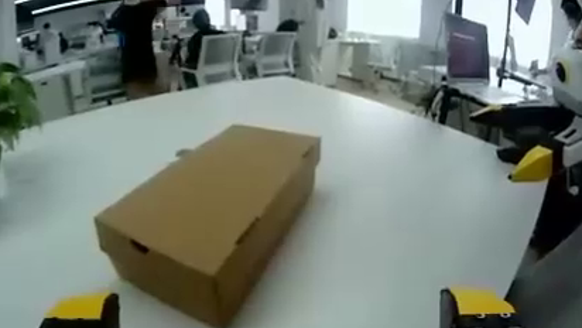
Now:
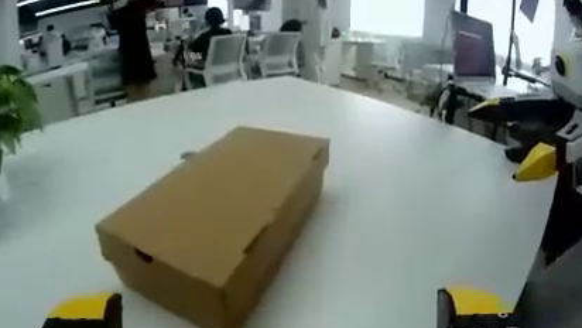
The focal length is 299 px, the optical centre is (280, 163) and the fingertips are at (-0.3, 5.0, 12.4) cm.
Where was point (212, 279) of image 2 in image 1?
[205, 268]
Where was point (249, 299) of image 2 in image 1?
[239, 291]
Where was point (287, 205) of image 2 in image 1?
[277, 201]
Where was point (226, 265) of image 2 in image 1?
[218, 254]
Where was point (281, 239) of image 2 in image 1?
[271, 234]
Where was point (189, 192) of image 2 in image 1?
[184, 188]
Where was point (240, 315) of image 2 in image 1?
[232, 307]
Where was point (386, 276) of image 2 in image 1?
[377, 272]
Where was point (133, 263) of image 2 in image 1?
[129, 254]
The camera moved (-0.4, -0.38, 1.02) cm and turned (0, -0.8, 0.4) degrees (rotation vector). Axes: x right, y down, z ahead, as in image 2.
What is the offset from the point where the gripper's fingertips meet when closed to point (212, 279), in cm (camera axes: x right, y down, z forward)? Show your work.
Same point in image 1: (205, 268)
Lens distortion: small
Corrected for the turn = (205, 268) rotated by (0, 0.8, -0.4) degrees = (210, 268)
Shift in y = 268 − 279 = -11 px
Pixels from centre = 268 − 163 = 105 px
Depth = (focal length × move down − pixels from centre × move ahead) ÷ shift = (299 × (-0.38) − 105 × 1.02) ÷ (-11) = (-113.62 − 107.1) ÷ (-11) = -220.72 ÷ (-11) = 20.1 cm
Right of the camera ≈ -4.9 cm
Down from the camera ≈ 8.4 cm
Offset = (right, down, depth) − fingertips = (-4.9, 8.4, 20.1) − (-0.3, 5.0, 12.4) = (-4.6, 3.4, 7.7) cm
Between the fingers? no
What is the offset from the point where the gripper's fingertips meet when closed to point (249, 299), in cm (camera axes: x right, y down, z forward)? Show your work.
Same point in image 1: (239, 291)
Lens distortion: small
Corrected for the turn = (239, 291) rotated by (0, 0.8, -0.4) degrees = (244, 291)
Shift in y = 291 − 299 = -8 px, too small to triangulate
Depth by eye ≈ 26.3 cm
Right of the camera ≈ -3.0 cm
Down from the camera ≈ 12.9 cm
Offset = (right, down, depth) − fingertips = (-3.0, 12.9, 26.3) − (-0.3, 5.0, 12.4) = (-2.7, 7.9, 13.9) cm
Between the fingers? no
